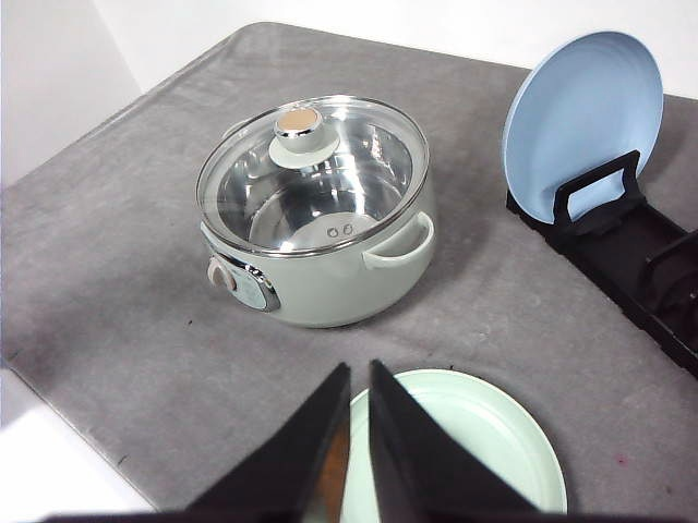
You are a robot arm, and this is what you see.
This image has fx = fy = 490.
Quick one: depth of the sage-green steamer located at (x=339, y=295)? 18.6in
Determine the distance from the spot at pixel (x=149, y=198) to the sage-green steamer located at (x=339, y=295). 16.0in
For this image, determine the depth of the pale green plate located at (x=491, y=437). 17.0in
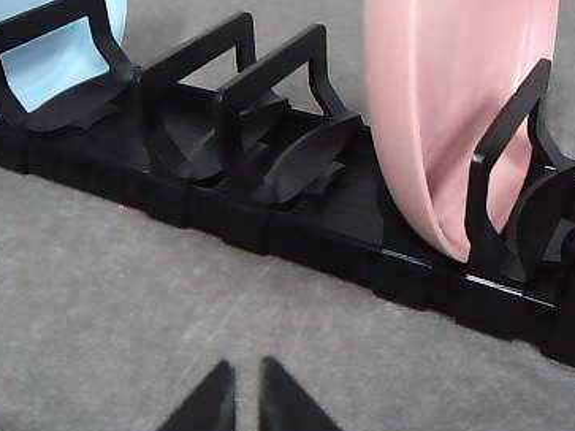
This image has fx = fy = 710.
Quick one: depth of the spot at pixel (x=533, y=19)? 14.8in
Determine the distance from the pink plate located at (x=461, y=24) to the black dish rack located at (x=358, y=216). 4.1in
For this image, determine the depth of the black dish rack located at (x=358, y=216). 14.2in
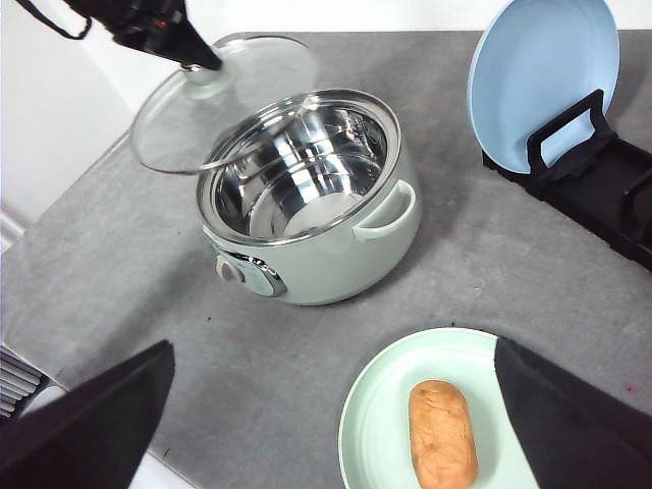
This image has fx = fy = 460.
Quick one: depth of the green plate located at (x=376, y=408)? 17.3in
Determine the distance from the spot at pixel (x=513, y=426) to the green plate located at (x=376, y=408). 14.1in
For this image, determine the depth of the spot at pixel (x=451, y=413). 14.7in
